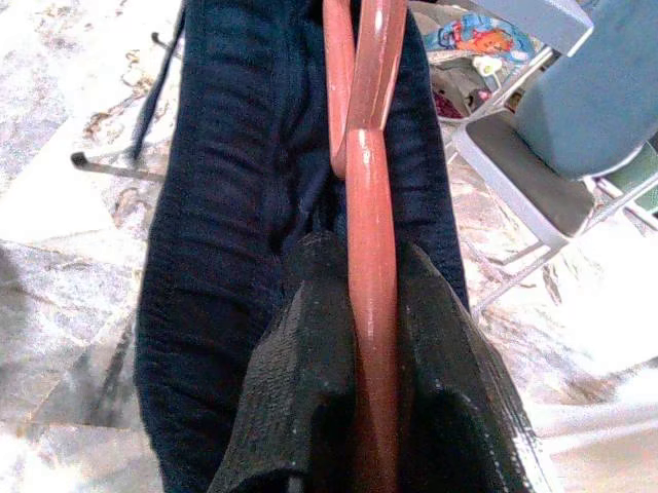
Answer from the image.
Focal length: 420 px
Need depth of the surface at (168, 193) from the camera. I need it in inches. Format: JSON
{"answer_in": 4}
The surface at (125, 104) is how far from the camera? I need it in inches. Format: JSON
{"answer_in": 41}
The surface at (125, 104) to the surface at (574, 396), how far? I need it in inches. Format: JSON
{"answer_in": 58}
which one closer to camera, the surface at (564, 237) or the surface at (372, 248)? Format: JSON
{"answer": "surface at (372, 248)"}
